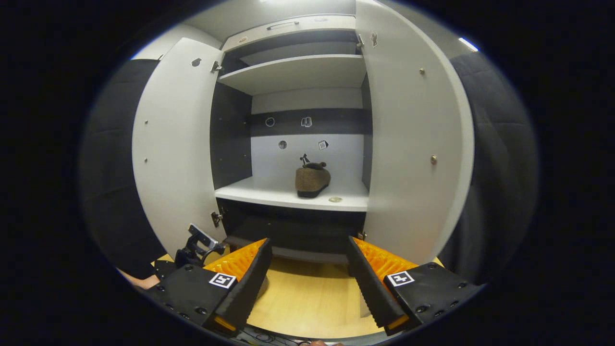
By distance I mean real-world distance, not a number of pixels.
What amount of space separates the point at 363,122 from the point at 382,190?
0.390 meters

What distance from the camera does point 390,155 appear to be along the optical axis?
240mm

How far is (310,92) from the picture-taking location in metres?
0.560

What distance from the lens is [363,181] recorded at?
561 millimetres

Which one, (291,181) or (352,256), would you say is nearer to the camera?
(352,256)

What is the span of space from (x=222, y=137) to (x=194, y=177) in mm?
196

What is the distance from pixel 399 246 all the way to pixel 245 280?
0.211 m

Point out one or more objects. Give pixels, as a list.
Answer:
- shoe cabinet (293, 192)

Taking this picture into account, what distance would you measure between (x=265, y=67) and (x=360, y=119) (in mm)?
414

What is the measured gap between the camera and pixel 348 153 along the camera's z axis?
0.593m

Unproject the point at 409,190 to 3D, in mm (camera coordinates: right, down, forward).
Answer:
(138, 21, 176)

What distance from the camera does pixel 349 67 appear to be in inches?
12.99

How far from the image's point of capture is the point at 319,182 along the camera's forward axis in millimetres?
420

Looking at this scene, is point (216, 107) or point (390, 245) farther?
point (216, 107)

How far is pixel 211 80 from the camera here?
329 millimetres

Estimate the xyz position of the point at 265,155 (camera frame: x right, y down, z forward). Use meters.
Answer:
(-0.193, -0.106, 0.667)

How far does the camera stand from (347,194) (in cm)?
43.6

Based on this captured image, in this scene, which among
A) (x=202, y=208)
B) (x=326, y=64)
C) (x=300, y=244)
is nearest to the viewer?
(x=326, y=64)
